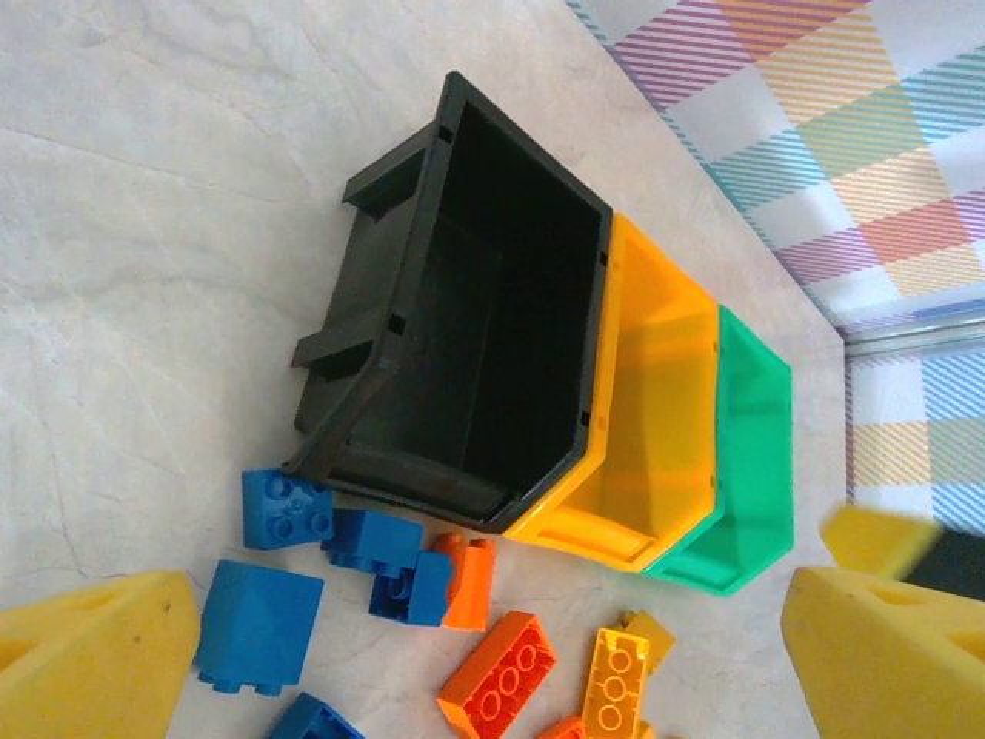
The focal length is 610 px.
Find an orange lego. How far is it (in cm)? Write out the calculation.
Pixel: (494, 684)
Opposite edges: (472, 654), (525, 701)
Size in pixels = sqrt((525 - 472)**2 + (701 - 654)**2) = 71 px
Actual size ~ 3.7 cm
Depth = focal length * actual size / size in pixels = 610 * 3.7 / 71 = 31.8 cm
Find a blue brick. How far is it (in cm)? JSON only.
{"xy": [411, 599], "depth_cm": 26.3}
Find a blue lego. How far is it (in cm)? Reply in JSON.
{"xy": [257, 616], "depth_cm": 21.7}
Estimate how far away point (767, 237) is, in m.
0.72
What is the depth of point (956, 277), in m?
0.73
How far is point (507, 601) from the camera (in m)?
0.34
